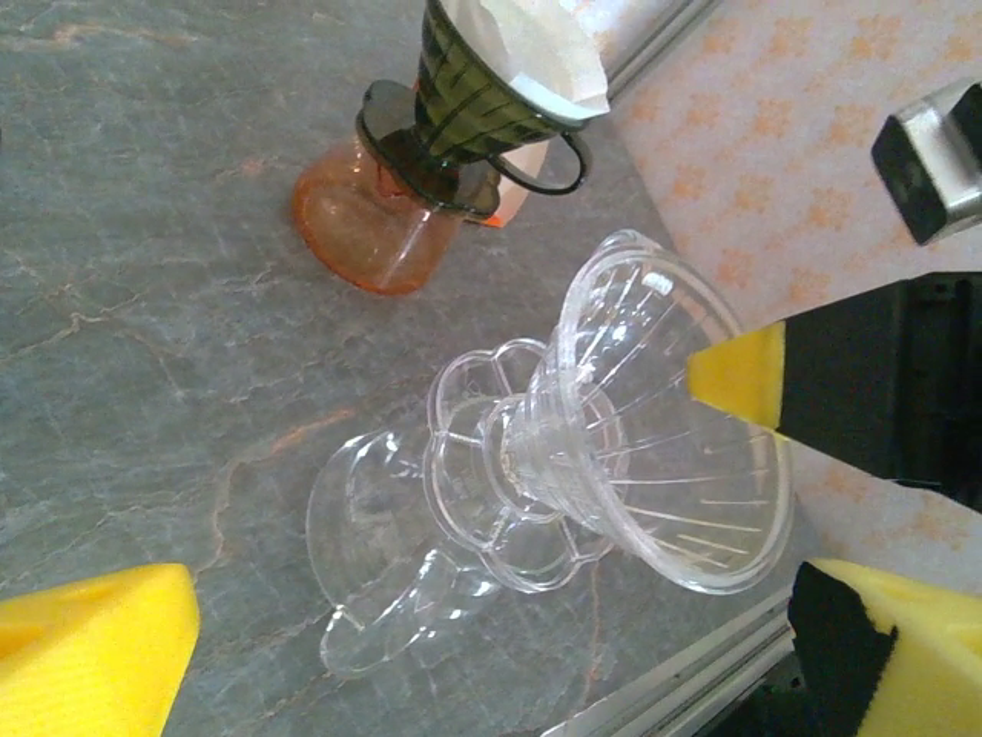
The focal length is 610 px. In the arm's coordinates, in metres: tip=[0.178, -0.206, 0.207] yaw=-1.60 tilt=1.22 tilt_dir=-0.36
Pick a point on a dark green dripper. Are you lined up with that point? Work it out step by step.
Dark green dripper: pixel (477, 92)
Where the gripper would land, going straight down: (140, 719)
Gap right in the picture: about 0.027 m
Gap up in the picture: about 0.235 m
Picture right, in the arm's axes = (cos(yaw), sin(yaw)) = (cos(-1.60), sin(-1.60)) = (-0.029, -1.000)
Picture up, in the arm's axes = (-sin(yaw), cos(yaw)) = (1.000, -0.029)
Move = gap right * picture right + gap up * picture up = 0.027 * (-0.029, -1.000) + 0.235 * (1.000, -0.029) = (0.234, -0.034) m
Target = tip + move = (0.178, -0.206) + (0.234, -0.034) = (0.412, -0.240) m
Length of the move = sqrt(0.234^2 + (-0.034)^2) = 0.236 m
Lined up (within 0.02 m)? 0.236 >= 0.02, so no
